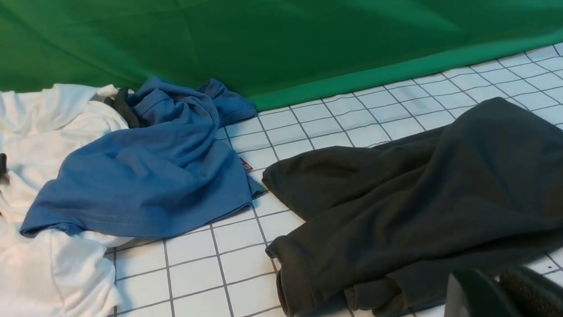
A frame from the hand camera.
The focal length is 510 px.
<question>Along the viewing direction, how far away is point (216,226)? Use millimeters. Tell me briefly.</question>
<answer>521 millimeters or so.</answer>
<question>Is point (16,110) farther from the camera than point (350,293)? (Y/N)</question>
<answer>Y</answer>
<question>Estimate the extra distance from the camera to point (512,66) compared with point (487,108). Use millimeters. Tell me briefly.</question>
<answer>by 163 millimeters</answer>
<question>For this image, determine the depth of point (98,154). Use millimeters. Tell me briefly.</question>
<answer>529 millimeters, roughly.</answer>
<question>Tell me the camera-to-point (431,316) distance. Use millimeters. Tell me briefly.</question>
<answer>Maybe 409 millimeters.</answer>
